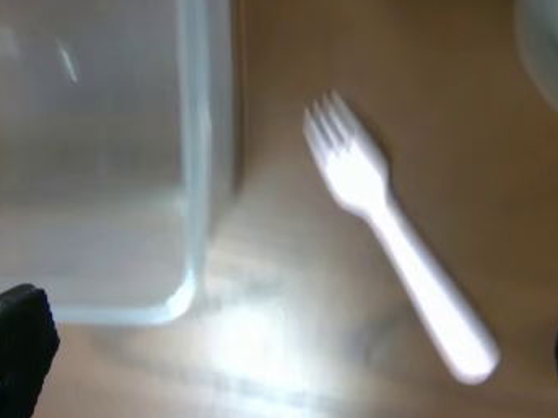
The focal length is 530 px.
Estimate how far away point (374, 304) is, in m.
0.276
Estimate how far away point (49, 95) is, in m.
0.280
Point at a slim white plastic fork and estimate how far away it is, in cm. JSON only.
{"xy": [347, 155], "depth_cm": 26.3}
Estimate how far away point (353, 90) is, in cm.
26.4
